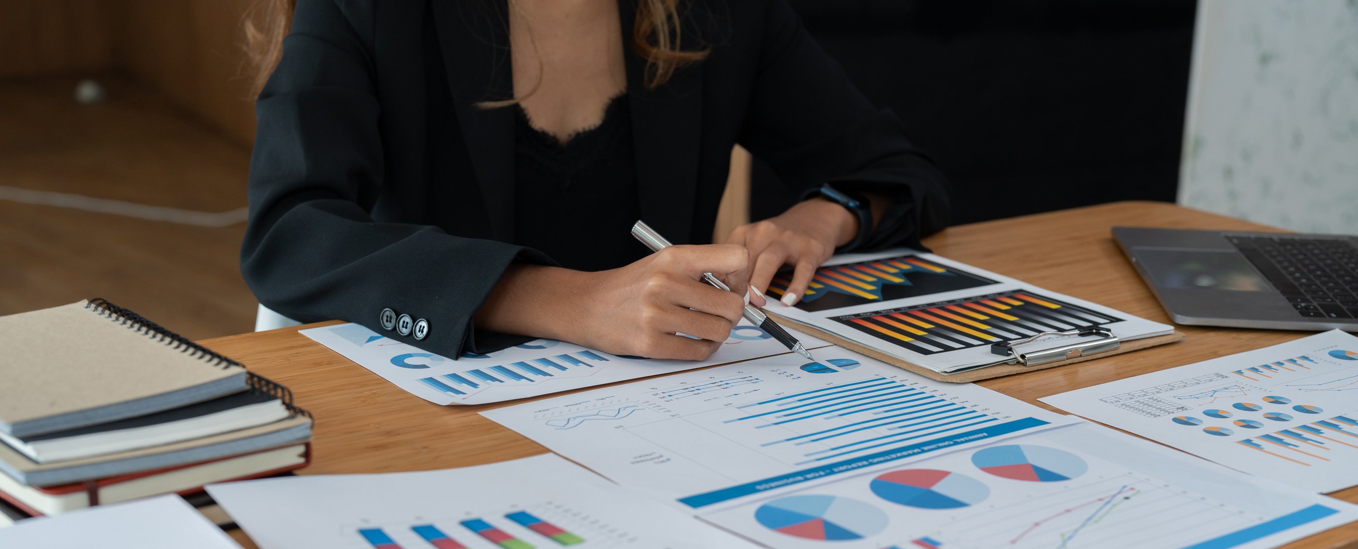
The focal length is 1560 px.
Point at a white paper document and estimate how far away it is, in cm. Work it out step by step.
Position in the image: (768, 424)
Opposite edges: (486, 416), (1065, 416)
Span in the image = 1065 - 486 = 579 px
Real span: about 31.9 cm
Distance from the camera = focal length * real span / span in the image = 1560 * 31.9 / 579 = 85.9 cm
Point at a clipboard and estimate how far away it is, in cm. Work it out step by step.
Position in the image: (1009, 350)
Opposite edges: (769, 313), (1180, 338)
Span in the image = sqrt((1180 - 769)^2 + (338 - 313)^2) = 412 px
Real span: about 25.9 cm
Distance from the camera = focal length * real span / span in the image = 1560 * 25.9 / 412 = 98.1 cm
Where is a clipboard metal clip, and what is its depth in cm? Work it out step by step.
Position in the image: (1059, 350)
Opposite edges: (991, 353), (1119, 339)
Span in the image = sqrt((1119 - 991)^2 + (353 - 339)^2) = 129 px
Real span: about 8.1 cm
Distance from the camera = focal length * real span / span in the image = 1560 * 8.1 / 129 = 98.0 cm
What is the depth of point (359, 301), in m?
0.996
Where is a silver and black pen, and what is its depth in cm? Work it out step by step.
Position in the image: (710, 280)
Opposite edges: (632, 225), (814, 359)
Span in the image = sqrt((814 - 632)^2 + (359 - 225)^2) = 226 px
Real span: about 14.7 cm
Distance from the camera = focal length * real span / span in the image = 1560 * 14.7 / 226 = 101.5 cm
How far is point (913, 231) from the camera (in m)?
1.276
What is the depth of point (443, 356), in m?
0.965
